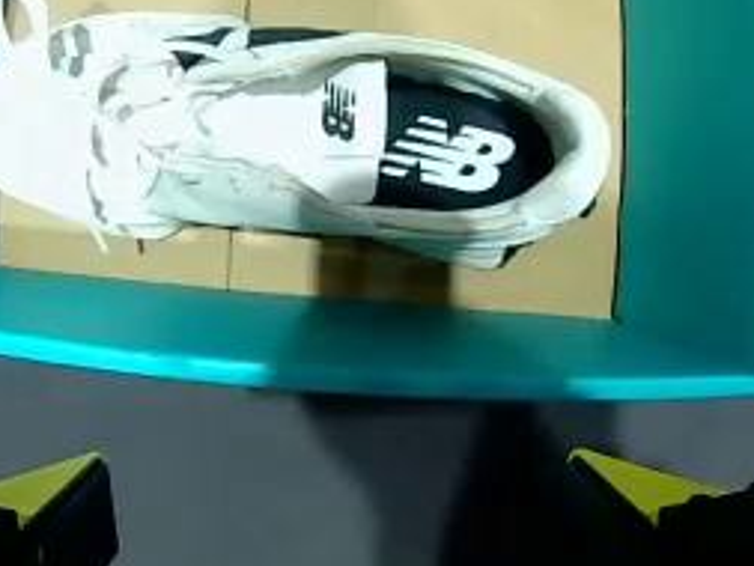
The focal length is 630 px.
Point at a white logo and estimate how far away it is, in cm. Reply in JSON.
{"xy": [460, 162], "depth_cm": 27.4}
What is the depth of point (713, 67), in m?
0.235
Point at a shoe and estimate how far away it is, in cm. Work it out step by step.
Location: (141, 126)
Opposite edges: (271, 229), (301, 31)
Apparent size = sqrt((301 - 271)^2 + (229 - 31)^2) = 200 px
True size: about 7.4 cm
Distance from the camera = focal length * true size / apparent size = 630 * 7.4 / 200 = 23.3 cm
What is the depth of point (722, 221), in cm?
22.9
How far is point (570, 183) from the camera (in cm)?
20.9
